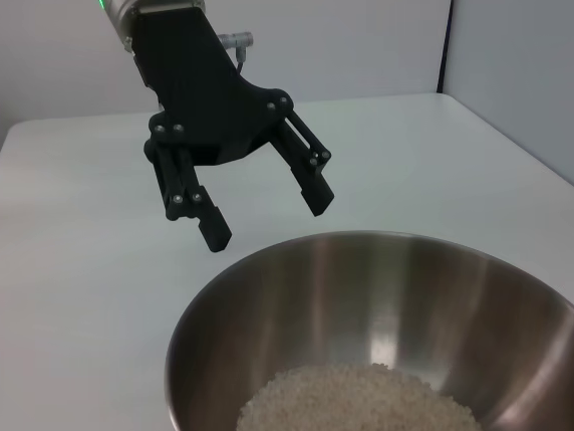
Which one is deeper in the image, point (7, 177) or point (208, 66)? point (7, 177)
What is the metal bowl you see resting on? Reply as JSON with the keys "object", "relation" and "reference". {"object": "metal bowl", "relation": "on", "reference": "white surface"}
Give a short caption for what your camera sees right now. Black robotic gripper near a metal bowl
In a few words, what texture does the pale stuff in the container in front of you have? Grainy, like small loose grains
